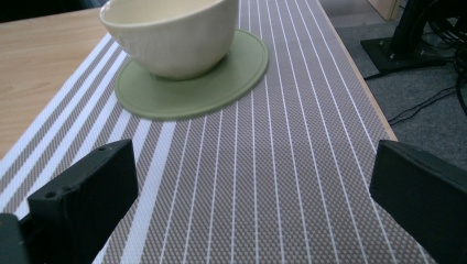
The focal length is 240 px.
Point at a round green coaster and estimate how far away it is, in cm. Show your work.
Location: (158, 98)
Edges: (119, 101), (268, 58)
Size in pixels = √((268 − 119)² + (101 − 58)²) = 155 px
Actual size ≈ 14.7 cm
Depth = focal length × actual size ÷ size in pixels = 240 × 14.7 ÷ 155 = 22.8 cm
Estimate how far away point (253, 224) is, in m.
0.13
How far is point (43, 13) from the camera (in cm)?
122.3
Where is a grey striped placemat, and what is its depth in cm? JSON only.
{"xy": [254, 169], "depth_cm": 15.5}
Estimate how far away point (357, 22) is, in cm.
155.7
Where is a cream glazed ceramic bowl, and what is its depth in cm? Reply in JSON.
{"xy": [172, 33], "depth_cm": 17.1}
